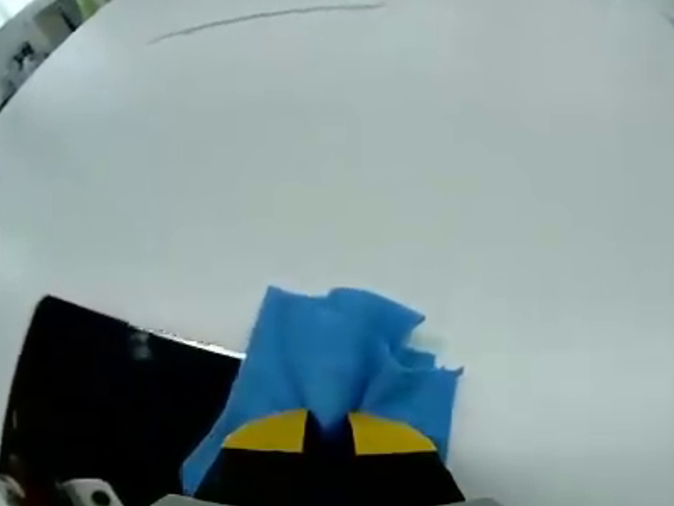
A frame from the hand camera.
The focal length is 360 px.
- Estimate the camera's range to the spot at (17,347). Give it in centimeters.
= 17.1
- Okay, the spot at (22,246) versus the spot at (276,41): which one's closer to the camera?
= spot at (22,246)
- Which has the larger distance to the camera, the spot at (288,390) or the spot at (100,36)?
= spot at (100,36)
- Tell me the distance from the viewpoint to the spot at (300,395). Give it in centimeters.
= 11.1
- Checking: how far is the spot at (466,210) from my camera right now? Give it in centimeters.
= 17.3
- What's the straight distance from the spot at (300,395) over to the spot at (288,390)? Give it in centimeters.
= 0.6
